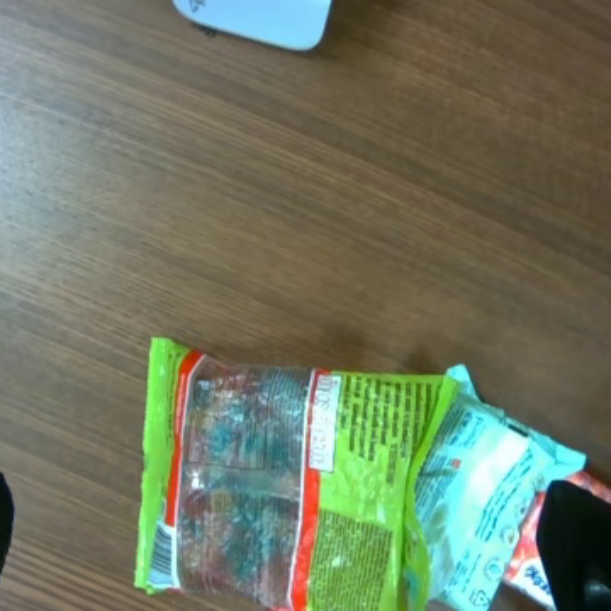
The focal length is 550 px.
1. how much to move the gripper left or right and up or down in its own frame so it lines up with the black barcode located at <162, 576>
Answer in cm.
Left 5.9 cm and down 17.4 cm
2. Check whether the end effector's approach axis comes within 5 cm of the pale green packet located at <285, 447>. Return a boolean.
False
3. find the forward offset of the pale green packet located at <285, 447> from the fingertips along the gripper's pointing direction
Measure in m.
0.146 m
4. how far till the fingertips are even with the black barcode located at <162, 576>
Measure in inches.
5.0 in
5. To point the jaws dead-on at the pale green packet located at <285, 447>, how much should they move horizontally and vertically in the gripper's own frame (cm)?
Right 0.4 cm and down 10.6 cm
